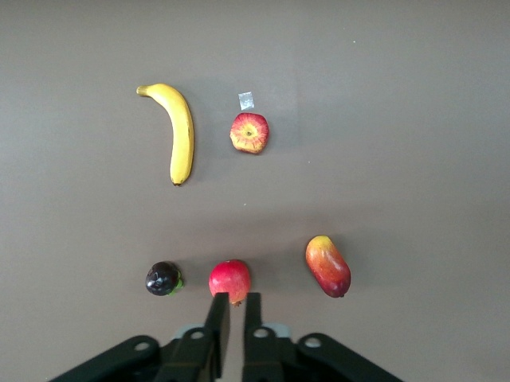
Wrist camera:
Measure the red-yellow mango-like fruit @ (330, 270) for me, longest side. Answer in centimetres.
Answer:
Probably 11.4 cm.
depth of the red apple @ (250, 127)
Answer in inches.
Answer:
Around 20.4 in.
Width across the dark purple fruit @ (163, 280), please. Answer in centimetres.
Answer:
6.4 cm
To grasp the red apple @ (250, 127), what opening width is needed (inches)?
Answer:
Around 2.5 in across.
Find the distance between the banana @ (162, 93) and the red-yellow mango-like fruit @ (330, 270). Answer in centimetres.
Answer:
Straight line: 43.3 cm.
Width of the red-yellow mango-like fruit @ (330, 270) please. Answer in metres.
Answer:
The red-yellow mango-like fruit @ (330, 270): about 0.061 m.
